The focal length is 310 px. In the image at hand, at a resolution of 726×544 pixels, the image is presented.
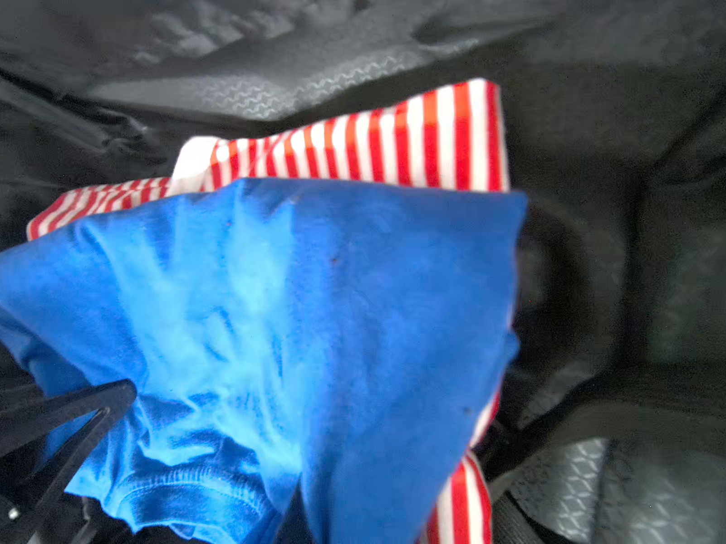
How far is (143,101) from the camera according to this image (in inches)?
5.21

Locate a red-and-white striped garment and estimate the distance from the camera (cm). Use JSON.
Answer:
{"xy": [383, 141], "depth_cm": 11.2}

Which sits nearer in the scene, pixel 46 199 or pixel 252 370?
pixel 252 370

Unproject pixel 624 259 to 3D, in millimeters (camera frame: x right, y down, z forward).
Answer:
(65, -2, 85)

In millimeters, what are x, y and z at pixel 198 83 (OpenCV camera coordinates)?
(-66, -70, 121)

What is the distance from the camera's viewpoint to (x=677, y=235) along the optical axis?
0.076 metres

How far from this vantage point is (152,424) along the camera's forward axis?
5.78 inches

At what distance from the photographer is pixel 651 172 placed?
8.2cm

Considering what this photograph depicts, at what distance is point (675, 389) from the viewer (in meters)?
0.074

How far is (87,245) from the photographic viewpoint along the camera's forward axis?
0.130 m

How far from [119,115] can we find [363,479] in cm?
18.8

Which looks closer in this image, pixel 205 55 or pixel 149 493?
pixel 205 55

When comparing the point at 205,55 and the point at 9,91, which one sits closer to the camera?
the point at 205,55

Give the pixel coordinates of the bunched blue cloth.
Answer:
[289,306]

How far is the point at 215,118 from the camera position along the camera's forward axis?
0.132m

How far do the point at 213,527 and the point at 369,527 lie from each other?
0.389 ft

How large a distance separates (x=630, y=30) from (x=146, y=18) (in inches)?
5.27

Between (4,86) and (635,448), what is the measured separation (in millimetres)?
274

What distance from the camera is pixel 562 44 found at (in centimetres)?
8.9
